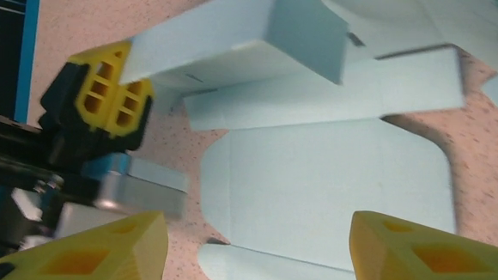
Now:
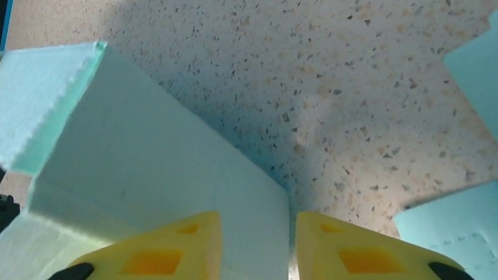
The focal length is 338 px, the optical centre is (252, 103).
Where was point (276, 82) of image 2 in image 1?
hidden
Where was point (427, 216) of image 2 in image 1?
out of view
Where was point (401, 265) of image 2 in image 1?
on the gripper
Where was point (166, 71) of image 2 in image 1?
hidden
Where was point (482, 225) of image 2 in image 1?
out of view
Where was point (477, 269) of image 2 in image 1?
out of view
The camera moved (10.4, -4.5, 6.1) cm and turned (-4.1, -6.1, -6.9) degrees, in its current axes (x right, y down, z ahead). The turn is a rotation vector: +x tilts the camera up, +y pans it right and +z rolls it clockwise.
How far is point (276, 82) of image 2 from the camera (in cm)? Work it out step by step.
Match in image 1: hidden, so can't triangulate
Depth ≈ 16.6 cm
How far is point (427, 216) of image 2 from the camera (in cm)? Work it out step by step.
Match in image 1: out of view, so can't triangulate
Depth ≈ 11.3 cm
